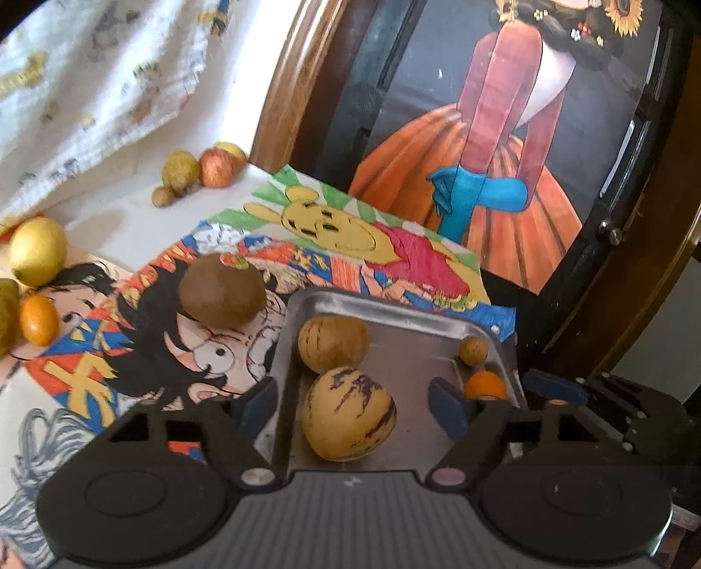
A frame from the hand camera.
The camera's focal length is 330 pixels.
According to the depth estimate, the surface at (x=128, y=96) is 0.221 m from the camera.
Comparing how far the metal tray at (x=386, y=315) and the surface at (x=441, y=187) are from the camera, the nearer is the metal tray at (x=386, y=315).
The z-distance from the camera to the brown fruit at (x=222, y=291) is 0.208 m.
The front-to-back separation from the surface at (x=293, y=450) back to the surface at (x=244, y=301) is 0.044 m.
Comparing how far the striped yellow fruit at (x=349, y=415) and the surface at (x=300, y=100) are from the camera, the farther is the surface at (x=300, y=100).
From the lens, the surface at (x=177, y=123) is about 0.363 m away.
